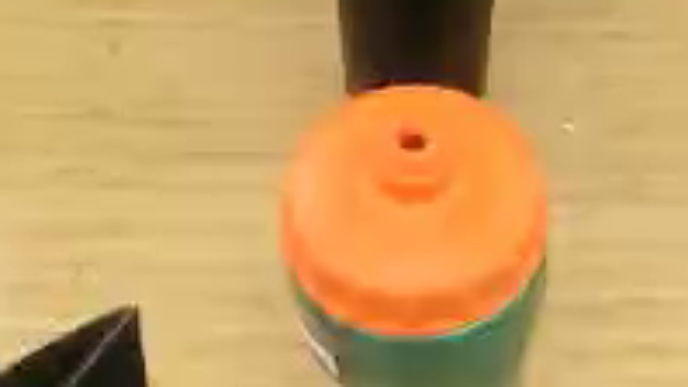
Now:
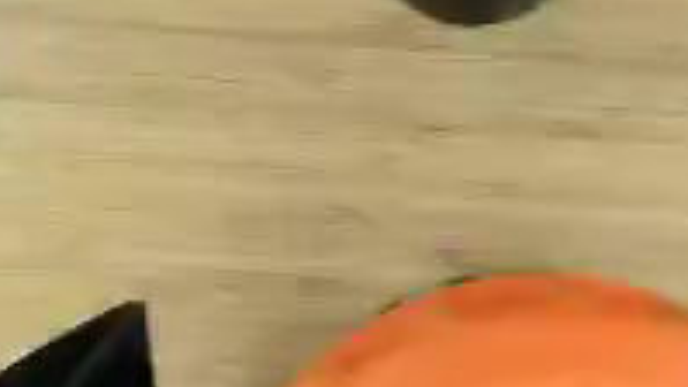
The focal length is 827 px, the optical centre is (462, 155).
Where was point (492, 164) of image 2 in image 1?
hidden
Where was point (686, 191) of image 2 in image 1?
[563, 273]
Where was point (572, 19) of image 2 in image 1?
hidden
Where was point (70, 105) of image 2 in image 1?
[149, 237]
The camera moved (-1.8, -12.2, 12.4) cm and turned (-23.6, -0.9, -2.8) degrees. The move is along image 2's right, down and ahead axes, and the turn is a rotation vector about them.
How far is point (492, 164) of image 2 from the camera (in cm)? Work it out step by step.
Match in image 1: hidden, so can't triangulate
Depth by eye ~ 28.2 cm
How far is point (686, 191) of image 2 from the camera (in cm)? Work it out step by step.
Match in image 1: (563, 273)
Lens distortion: small
With the camera's turn undone = (563, 273) rotated by (23.6, 0.9, 2.8) degrees = (582, -69)
Disparity in y = -69 - 191 = -260 px
Pixels from centre = -69 - 155 = -224 px
Depth = (focal length * move down - pixels from centre * move ahead) / disparity = (827 * (-12.2) - (-224) * 12.4) / (-260) = (-10089.4 - (-2777.6)) / (-260) = -7311.8 / (-260) = 28.1 cm
